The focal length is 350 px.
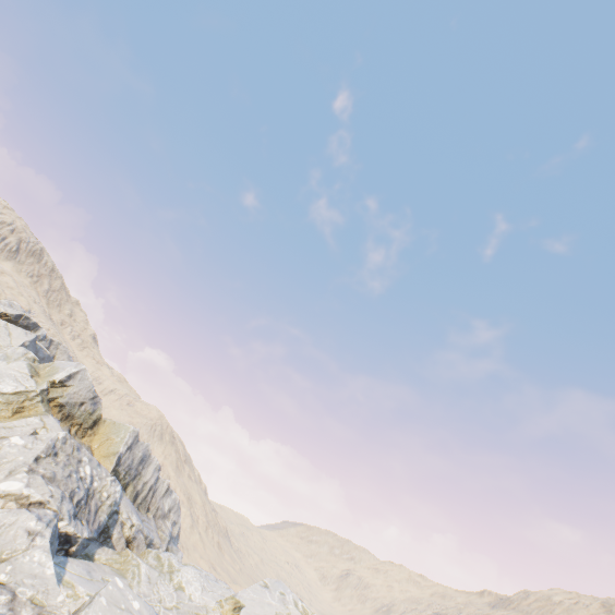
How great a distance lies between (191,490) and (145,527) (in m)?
52.5

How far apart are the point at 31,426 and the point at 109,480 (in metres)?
5.72

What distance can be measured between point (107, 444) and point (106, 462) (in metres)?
1.67

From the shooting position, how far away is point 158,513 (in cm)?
2971

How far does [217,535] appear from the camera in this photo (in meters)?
66.2

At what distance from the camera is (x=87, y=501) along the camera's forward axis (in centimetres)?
1826

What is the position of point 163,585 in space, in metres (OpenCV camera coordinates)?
(-6.69, 12.85, 15.79)

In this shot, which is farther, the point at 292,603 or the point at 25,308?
the point at 25,308

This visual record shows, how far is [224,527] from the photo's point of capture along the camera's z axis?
7541 centimetres

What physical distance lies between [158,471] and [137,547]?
8485 mm

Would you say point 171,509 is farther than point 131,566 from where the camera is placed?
Yes

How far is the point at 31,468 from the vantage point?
14.8 m

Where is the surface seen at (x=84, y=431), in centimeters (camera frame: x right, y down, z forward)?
(-1674, 932, 2565)

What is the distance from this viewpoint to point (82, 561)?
15677 mm

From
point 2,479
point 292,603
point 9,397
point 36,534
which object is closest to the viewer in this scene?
point 36,534

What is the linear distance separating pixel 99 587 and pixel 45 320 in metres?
72.1

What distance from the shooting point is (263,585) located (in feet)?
58.9

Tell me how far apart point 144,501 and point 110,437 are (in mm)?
6223

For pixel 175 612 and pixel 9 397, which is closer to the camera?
pixel 175 612

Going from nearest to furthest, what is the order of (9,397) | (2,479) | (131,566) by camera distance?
1. (2,479)
2. (131,566)
3. (9,397)

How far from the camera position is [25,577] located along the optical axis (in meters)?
10.1

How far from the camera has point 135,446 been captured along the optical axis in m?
26.9

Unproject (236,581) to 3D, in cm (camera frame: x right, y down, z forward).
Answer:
(-1140, 4367, 5457)
